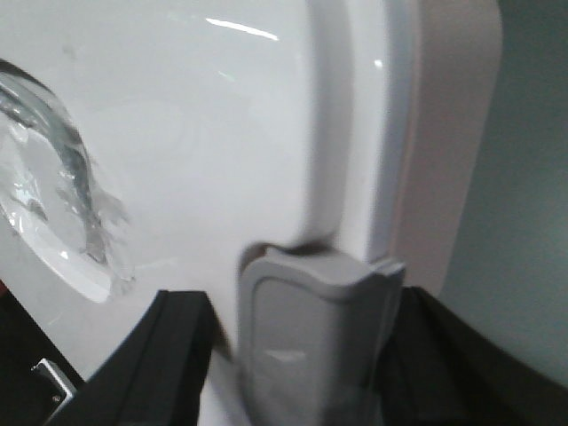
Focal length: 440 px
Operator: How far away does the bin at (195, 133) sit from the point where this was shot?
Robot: The distance from the camera to the bin at (195, 133) is 94 mm.
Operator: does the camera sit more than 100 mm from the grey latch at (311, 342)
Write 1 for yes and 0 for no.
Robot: 0
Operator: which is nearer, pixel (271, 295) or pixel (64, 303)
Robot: Out of pixel (271, 295) and pixel (64, 303), closest to the camera is pixel (271, 295).
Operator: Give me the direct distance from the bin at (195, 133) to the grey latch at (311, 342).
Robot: Measured point to point, the bin at (195, 133) and the grey latch at (311, 342) are 49 mm apart.
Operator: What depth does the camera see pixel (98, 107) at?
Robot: The distance between the camera and pixel (98, 107) comes out to 116 mm.
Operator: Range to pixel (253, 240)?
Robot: Pixel (253, 240) sits 93 mm from the camera.
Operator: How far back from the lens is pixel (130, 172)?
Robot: Pixel (130, 172) sits 115 mm from the camera.
